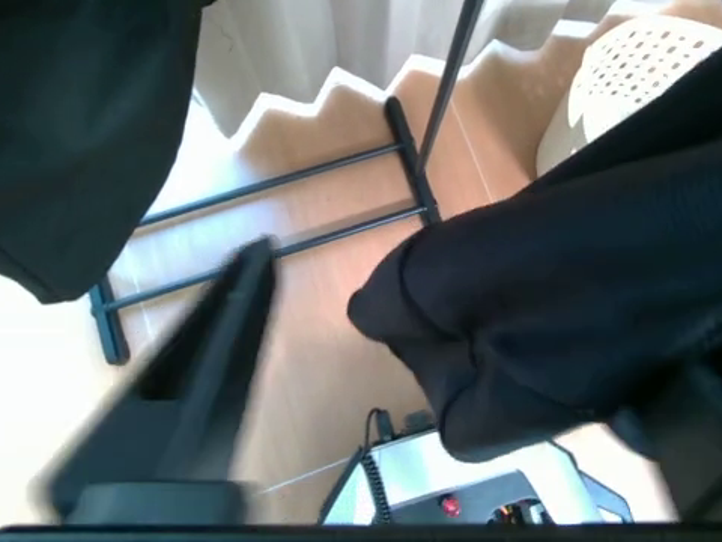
What distance is there between pixel <304, 82> and pixel <638, 76>, in cm? Digits only.
76.8
Looking at this photo, is pixel <391, 222> farther from the camera than pixel <217, 54>?
yep
need distance pixel <336, 389> to pixel <139, 351>
[cm] Digits only.
44.4
I want to know how far pixel <304, 82> is from the camera. [cm] Digits only.
110.2
How far is pixel <391, 222> to pixel <217, 54>, in cm? Digits only.
51.0
depth check: pixel <510, 100> vs pixel <638, 76>, which is farther
pixel <510, 100>
Tell me the distance from the camera to pixel <336, 389>. [cm] Digits only.
112.0
Give me the depth of pixel <139, 351>. [cm] Digits only.
112.3
